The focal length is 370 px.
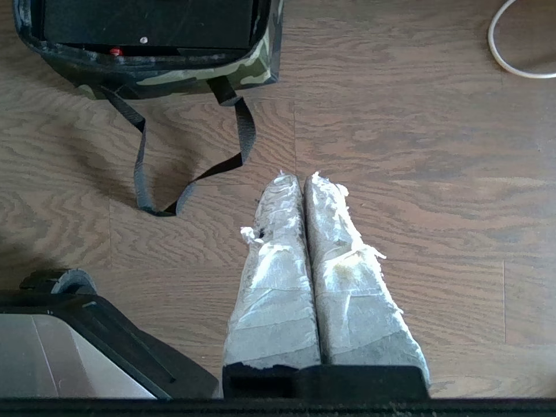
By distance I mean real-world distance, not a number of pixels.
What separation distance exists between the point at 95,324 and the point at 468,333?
532 mm

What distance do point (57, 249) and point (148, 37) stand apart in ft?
1.229

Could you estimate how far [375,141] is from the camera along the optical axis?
583 mm

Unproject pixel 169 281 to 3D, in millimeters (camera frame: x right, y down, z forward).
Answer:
(-174, 118, 594)

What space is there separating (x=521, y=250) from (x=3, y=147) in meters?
0.849

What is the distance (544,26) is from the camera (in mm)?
576

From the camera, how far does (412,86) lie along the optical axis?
1.908 feet

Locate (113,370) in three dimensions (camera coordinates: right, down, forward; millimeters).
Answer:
(-154, 152, 341)

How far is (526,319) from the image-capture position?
0.578 metres

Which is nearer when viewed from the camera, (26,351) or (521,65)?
(26,351)

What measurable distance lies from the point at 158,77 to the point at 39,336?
0.318m

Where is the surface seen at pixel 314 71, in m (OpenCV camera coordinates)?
(0.057, -0.217, 0.587)

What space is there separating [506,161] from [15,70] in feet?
2.634

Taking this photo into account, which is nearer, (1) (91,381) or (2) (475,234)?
(1) (91,381)

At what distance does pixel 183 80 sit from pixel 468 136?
0.434 meters

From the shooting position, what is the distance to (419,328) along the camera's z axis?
1.904ft

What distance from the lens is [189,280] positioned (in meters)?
0.593

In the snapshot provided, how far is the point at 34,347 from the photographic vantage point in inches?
13.32

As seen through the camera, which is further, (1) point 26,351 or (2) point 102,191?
(2) point 102,191

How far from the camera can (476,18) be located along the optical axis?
1.898 ft

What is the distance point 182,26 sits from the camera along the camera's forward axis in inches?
17.67
